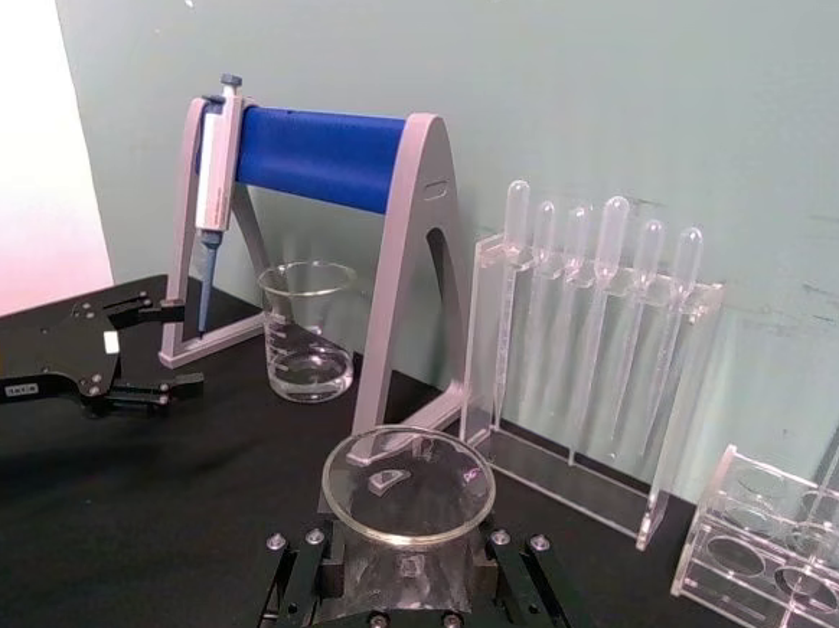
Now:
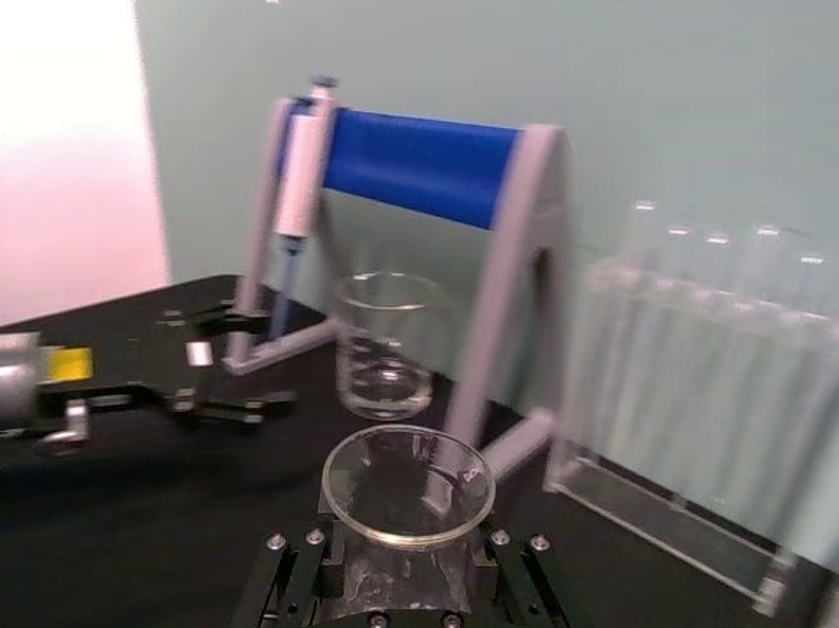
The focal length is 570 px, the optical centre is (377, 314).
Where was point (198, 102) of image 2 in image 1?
[127, 106]
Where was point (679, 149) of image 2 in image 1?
[553, 133]
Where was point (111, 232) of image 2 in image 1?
[47, 239]
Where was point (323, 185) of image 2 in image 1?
[235, 179]
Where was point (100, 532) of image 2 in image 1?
[26, 519]
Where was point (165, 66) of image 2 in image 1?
[92, 72]
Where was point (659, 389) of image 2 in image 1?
[554, 356]
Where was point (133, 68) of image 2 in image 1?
[61, 74]
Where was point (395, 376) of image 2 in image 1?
[322, 361]
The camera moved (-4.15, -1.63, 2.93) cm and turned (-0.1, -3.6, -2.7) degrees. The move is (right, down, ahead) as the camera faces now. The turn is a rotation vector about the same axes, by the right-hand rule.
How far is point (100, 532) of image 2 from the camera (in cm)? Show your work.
In image 1: (26, 519)
Lens distortion: small
Corrected for the turn = (26, 519) rotated by (0.1, 3.6, 2.7) degrees = (65, 495)
Parallax in y = 495 - 532 = -37 px
Pixels from centre = 495 - 314 = 181 px
Depth = (focal length · move down - pixels from centre · move ahead) / parallax = (570 · (-1.63) - 181 · 2.93) / (-37) = (-929.1 - 530.33) / (-37) = -1459.43 / (-37) = 39.4 cm
